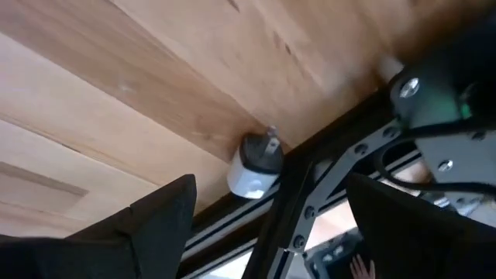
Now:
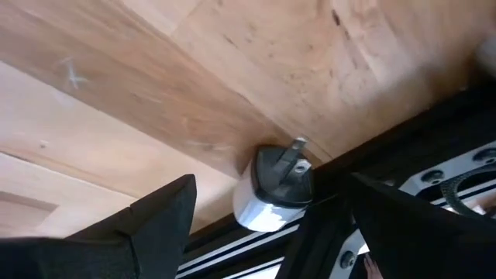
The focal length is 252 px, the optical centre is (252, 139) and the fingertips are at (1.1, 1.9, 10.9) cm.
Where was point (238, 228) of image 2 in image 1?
[231, 204]
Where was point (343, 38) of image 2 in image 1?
[294, 61]
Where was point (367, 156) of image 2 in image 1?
[319, 140]
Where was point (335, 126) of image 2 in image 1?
[295, 119]
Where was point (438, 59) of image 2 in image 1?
[354, 73]
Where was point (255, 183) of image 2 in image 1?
[243, 159]
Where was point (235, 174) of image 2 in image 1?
[227, 159]
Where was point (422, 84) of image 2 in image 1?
[349, 89]
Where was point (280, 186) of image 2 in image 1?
[260, 159]
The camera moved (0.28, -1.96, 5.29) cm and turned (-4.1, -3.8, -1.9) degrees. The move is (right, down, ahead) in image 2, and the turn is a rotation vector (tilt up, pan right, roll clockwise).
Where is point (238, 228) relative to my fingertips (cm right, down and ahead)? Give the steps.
In image 1: (231, 204)
Lens distortion: small
Corrected for the turn = (231, 204) rotated by (4.1, 3.8, 1.9) degrees = (246, 184)
Disparity in y = 184 - 228 = -44 px
Pixels from centre = 184 - 139 = 45 px
Depth = (focal length * move down - pixels from centre * move ahead) / disparity = (252 * (-1.96) - 45 * 5.29) / (-44) = (-493.92 - 238.05) / (-44) = -731.97 / (-44) = 16.6 cm
Right of the camera = (x - centre x) * depth / focal length = (238 - 252) * 16.6 / 252 = -0.9 cm
Down from the camera = (y - centre y) * depth / focal length = (228 - 139) * 16.6 / 252 = 5.9 cm
Offset = (right, down, depth) - fingertips = (-0.9, 5.9, 16.6) - (1.1, 1.9, 10.9) = (-2.0, 4.0, 5.7) cm
Between the fingers? no
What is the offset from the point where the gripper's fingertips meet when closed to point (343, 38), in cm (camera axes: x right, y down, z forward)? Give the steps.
In image 1: (294, 61)
Lens distortion: small
Corrected for the turn = (294, 61) rotated by (4.1, 3.8, 1.9) degrees = (316, 41)
Disparity in x = 316 - 343 = -27 px
Pixels from centre = 316 - 252 = 64 px
Depth = (focal length * move right - pixels from centre * move ahead) / disparity = (252 * 0.28 - 64 * 5.29) / (-27) = (70.56 - 338.56) / (-27) = -268 / (-27) = 9.9 cm
Right of the camera = (x - centre x) * depth / focal length = (343 - 252) * 9.9 / 252 = 3.6 cm
Down from the camera = (y - centre y) * depth / focal length = (38 - 139) * 9.9 / 252 = -4.0 cm
Offset = (right, down, depth) - fingertips = (3.6, -4.0, 9.9) - (1.1, 1.9, 10.9) = (2.5, -5.9, -1.0) cm
Between the fingers? no
